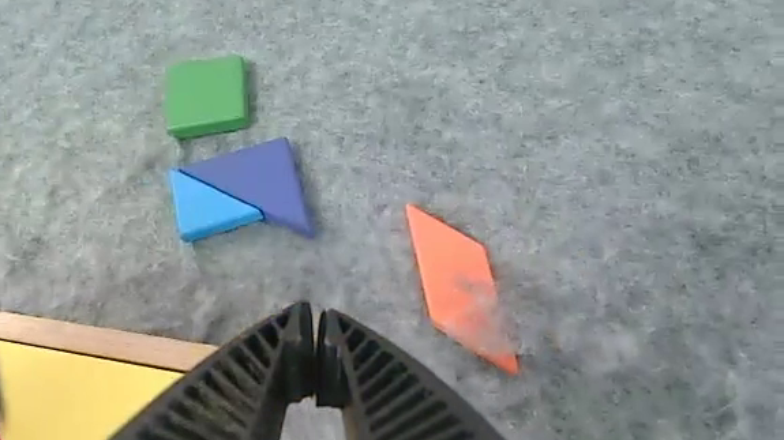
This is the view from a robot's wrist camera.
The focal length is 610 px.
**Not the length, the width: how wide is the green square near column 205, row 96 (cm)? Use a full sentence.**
To grasp the green square near column 205, row 96, the gripper must open about 4 centimetres.

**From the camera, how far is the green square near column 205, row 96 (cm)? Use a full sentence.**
The green square near column 205, row 96 sits 28 centimetres from the camera.

